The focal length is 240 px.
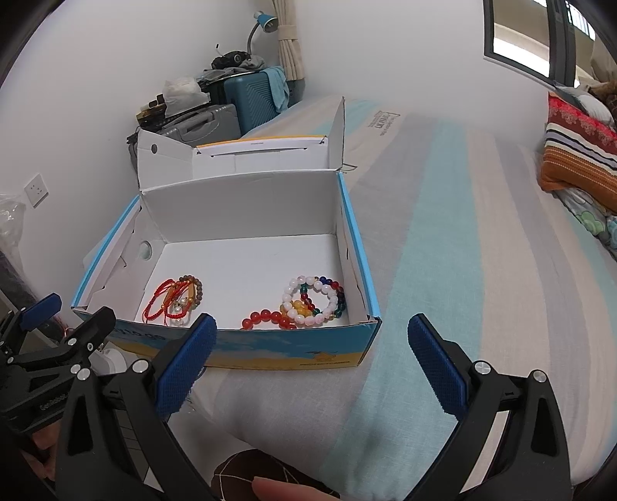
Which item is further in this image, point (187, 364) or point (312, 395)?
point (312, 395)

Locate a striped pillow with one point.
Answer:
(579, 153)

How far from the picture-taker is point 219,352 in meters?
0.201

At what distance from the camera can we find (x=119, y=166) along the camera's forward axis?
683 mm

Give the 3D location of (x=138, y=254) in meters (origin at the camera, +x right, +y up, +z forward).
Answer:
(-0.289, -0.005, 0.312)

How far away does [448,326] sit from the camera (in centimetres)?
26.9

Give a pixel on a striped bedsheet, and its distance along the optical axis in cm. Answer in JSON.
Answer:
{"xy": [462, 251], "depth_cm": 36.3}

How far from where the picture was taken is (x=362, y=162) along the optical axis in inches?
24.73

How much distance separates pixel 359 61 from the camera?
0.918 metres

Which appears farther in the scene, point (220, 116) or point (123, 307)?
point (220, 116)

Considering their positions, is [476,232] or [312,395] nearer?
[312,395]

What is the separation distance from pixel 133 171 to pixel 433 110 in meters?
1.429

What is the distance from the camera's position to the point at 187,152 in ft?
1.598

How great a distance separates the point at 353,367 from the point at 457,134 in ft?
3.412

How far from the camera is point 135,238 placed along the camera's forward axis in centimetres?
30.3

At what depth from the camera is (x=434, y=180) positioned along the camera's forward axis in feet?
1.810

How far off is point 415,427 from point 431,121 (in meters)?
1.146

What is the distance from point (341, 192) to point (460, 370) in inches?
10.13

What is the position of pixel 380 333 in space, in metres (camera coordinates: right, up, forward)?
(0.082, -0.102, 0.275)
